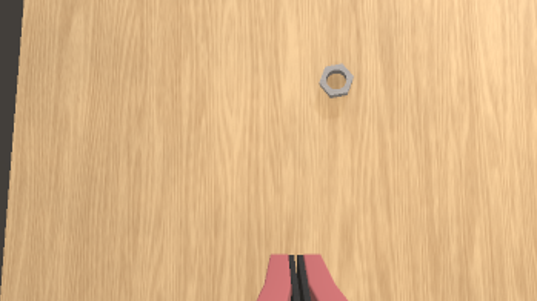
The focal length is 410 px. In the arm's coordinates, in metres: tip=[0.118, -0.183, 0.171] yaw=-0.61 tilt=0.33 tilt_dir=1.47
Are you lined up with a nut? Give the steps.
Nut: at (331, 71)
Going straight down, the gripper lands at: (314, 222)
Gap right in the picture: about 0.012 m
Gap up in the picture: about 0.098 m
Picture right, in the arm's axes = (cos(yaw), sin(yaw)) = (cos(-0.61), sin(-0.61)) = (0.820, -0.573)
Picture up, in the arm's axes = (-sin(yaw), cos(yaw)) = (0.573, 0.820)
Move = gap right * picture right + gap up * picture up = 0.012 * (0.820, -0.573) + 0.098 * (0.573, 0.820) = (0.066, 0.073) m
New position = tip + move = (0.118, -0.183) + (0.066, 0.073) = (0.184, -0.110) m
Distance to move = sqrt(0.066^2 + 0.073^2) = 0.098 m
Lined up (within 0.02 m)? 0.098 >= 0.02, so no
